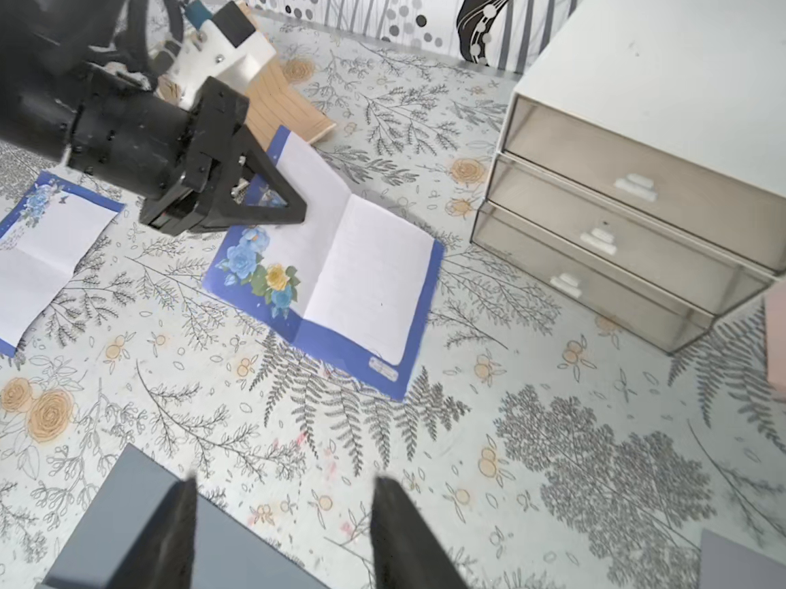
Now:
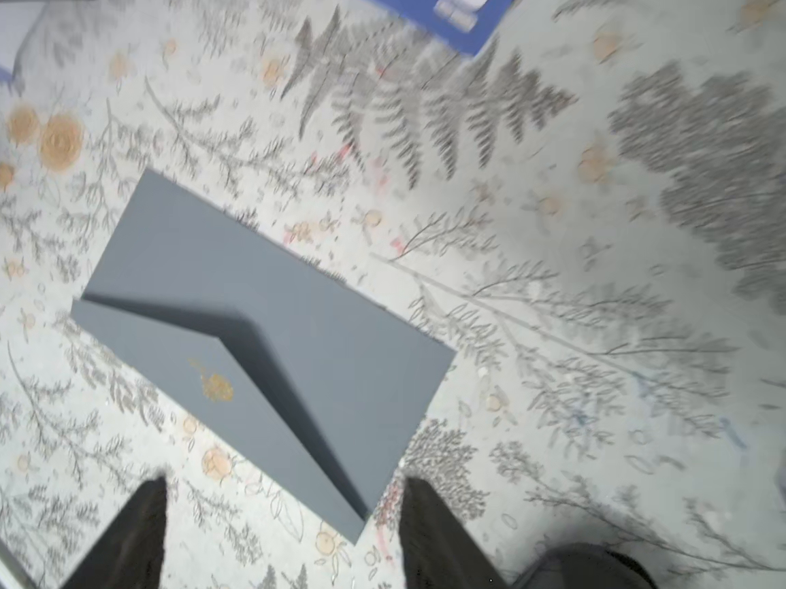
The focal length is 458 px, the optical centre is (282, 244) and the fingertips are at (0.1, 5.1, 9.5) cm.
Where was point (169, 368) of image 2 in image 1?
out of view
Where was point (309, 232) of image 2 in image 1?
[271, 514]
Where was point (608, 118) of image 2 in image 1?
[493, 424]
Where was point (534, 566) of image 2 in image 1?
out of view
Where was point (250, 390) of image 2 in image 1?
out of view
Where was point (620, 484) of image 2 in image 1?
out of view
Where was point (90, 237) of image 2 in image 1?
[62, 512]
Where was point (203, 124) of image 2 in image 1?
[183, 407]
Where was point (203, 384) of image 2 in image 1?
out of view
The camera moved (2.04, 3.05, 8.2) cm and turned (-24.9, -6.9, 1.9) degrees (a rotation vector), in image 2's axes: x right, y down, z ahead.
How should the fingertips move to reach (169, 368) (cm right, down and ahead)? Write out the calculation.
In image 1: out of view, so can't triangulate
Estimated depth ≈ 28.0 cm
Right of the camera ≈ -7.0 cm
Down from the camera ≈ 7.1 cm
From the fingertips = (right, down, depth) − fingertips = (-7.0, 7.1, 28.0) − (0.1, 5.1, 9.5) = (-7.1, 2.0, 18.5) cm
Between the fingers? no
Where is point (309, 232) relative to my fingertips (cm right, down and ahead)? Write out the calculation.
In image 1: (271, 514)
Lens distortion: small, but non-square pixels can throw off triangulation
Estimated depth ≈ 26.9 cm
Right of the camera = (x − centre x) × depth ÷ focal length = (309 − 282) × 26.9 ÷ 458 = 1.6 cm
Down from the camera = (y − centre y) × depth ÷ focal length = (232 − 244) × 26.9 ÷ 458 = -0.7 cm
From the fingertips = (right, down, depth) − fingertips = (1.6, -0.7, 26.9) − (0.1, 5.1, 9.5) = (1.5, -5.8, 17.4) cm
Between the fingers? no
